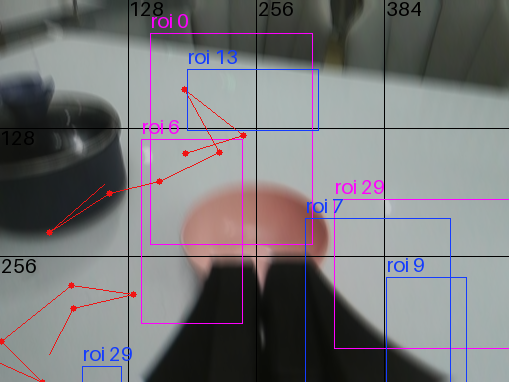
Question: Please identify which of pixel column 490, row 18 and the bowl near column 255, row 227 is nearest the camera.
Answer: The bowl near column 255, row 227 is nearer.

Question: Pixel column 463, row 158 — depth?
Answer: 559 millimetres or so.

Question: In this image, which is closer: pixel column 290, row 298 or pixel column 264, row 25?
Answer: Pixel column 290, row 298 is in front.

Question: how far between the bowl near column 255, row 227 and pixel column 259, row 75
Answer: They're about 494 millimetres apart.

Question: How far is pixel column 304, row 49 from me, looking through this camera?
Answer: 1180 millimetres, roughly.

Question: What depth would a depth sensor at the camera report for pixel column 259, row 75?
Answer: About 822 millimetres from the camera.

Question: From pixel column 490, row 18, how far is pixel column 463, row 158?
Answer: I get 639 millimetres.

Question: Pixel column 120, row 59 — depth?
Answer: About 895 millimetres.

